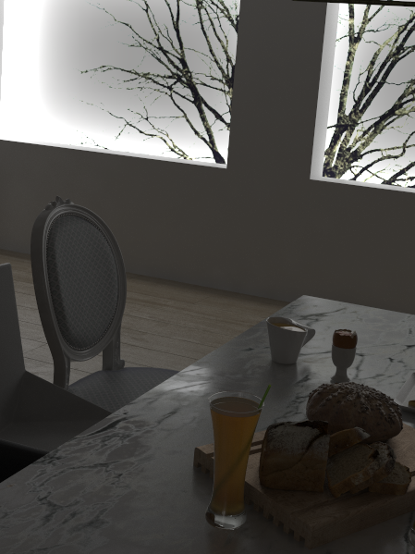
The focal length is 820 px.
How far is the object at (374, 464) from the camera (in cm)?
114.1
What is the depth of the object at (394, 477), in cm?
115.1
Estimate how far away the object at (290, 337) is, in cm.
174.2
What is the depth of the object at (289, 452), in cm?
113.4
